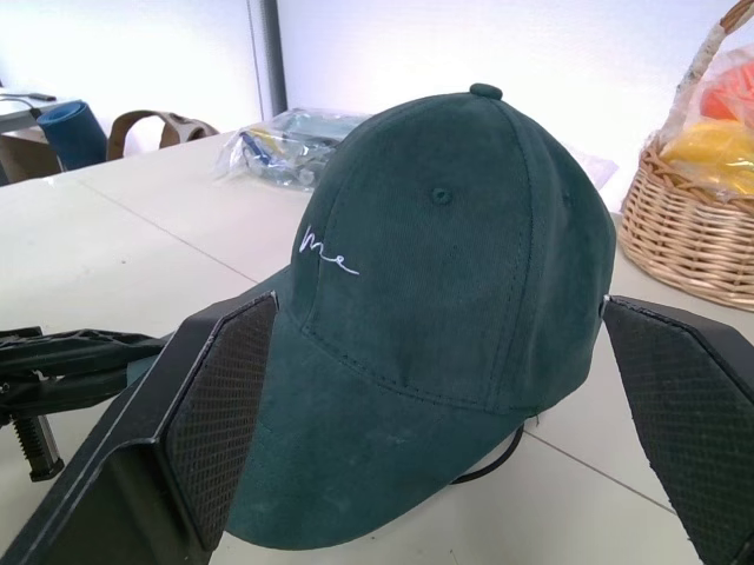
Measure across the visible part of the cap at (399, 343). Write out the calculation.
Actual size ≈ 12.1 cm
Edges: (304, 216), (483, 455)
Apparent size = sqrt((483 - 304)^2 + (455 - 216)^2) = 299 px
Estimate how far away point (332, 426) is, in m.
0.184
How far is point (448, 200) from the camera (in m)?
0.173
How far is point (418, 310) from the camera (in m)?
0.173
